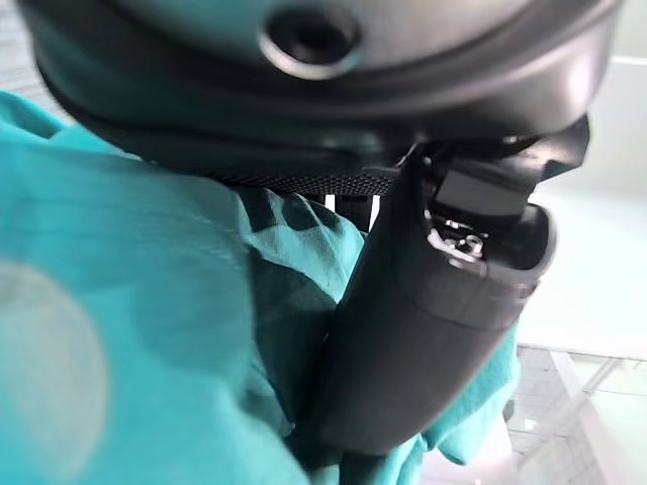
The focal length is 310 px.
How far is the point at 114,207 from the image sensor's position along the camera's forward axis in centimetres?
7.3

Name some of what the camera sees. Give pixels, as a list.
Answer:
- teal cloth (132, 334)

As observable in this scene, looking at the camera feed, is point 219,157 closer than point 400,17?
No

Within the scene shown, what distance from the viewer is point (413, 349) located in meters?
0.07

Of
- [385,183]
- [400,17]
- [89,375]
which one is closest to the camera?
[400,17]

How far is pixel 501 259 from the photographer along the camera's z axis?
64 mm

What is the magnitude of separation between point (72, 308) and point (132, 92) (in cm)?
4.4

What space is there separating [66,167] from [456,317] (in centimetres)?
9.3

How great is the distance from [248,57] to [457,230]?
48mm

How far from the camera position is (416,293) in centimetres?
6.5

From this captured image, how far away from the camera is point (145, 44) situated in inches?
1.73

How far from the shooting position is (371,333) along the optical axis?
0.07 m

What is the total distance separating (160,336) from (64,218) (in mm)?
34

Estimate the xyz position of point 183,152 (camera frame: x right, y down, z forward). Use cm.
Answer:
(-3.1, -2.1, 6.5)

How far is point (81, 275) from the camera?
2.64 inches

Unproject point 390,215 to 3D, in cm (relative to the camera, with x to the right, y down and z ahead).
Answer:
(1.1, -0.8, 6.8)

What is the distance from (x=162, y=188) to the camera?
0.256 ft

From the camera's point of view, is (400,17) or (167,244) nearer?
(400,17)
